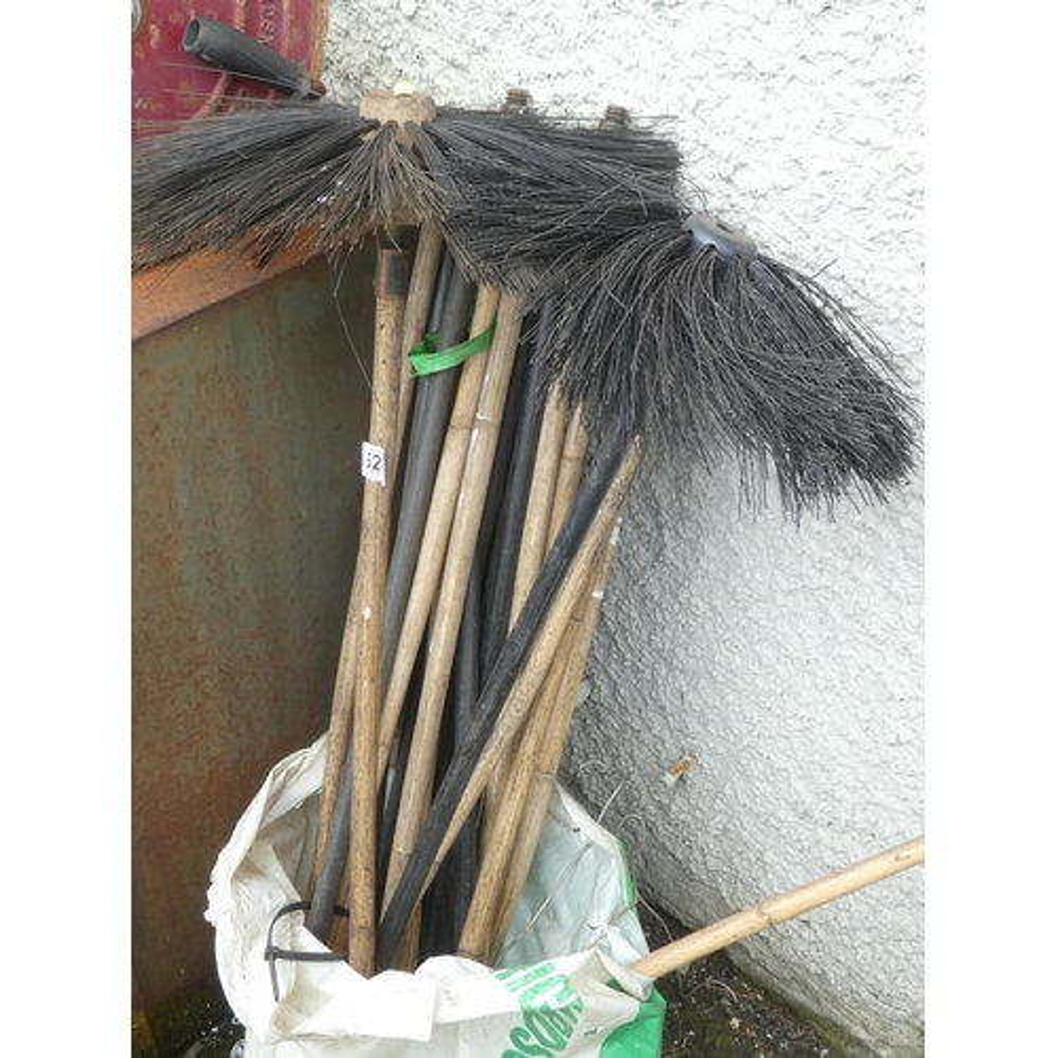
Camera distance of the black bristle brush head at pixel <373, 174>? Use metres. Round it.

roughly 1.4 meters

Camera distance of the cane rod at pixel <373, 595>? Use metres. Round it.

roughly 1.5 meters

Camera distance of the green cable tie at pixel <445, 356>? Use metres. Round it.

roughly 1.5 meters

Camera distance of the bundle of rods at pixel <508, 449>? Use metres. Round it.

roughly 1.6 meters

Camera distance of the spot at pixel <618, 716>? Use metres. Round it.

roughly 1.8 meters

Camera distance of the black rubber rod at pixel <498, 697>? Use metres. Round it.

roughly 1.5 meters

Say whether the rusty metal container at pixel <233, 576> is located less than 3 meters from the camera that shot this. (Y/N)

Y

